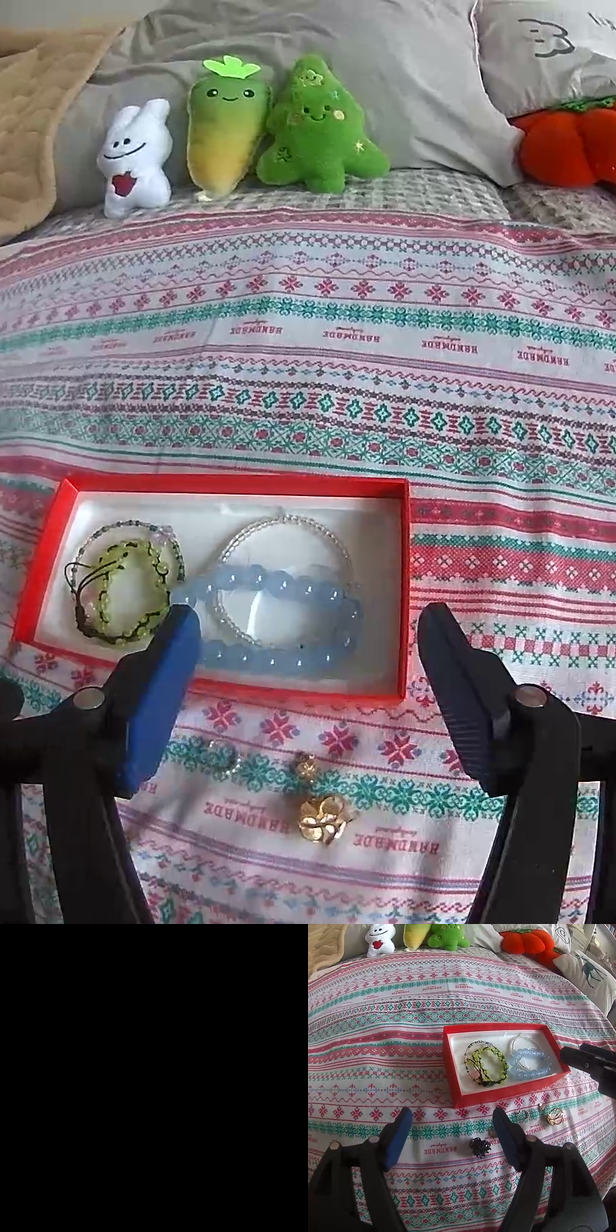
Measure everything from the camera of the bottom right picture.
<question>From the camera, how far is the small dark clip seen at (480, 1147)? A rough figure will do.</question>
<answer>6 in.</answer>
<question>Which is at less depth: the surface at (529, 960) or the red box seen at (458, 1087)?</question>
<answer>The red box seen at (458, 1087).</answer>
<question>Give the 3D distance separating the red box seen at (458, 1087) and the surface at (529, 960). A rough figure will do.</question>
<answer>32 in.</answer>
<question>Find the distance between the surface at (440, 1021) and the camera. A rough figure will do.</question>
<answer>9 in.</answer>
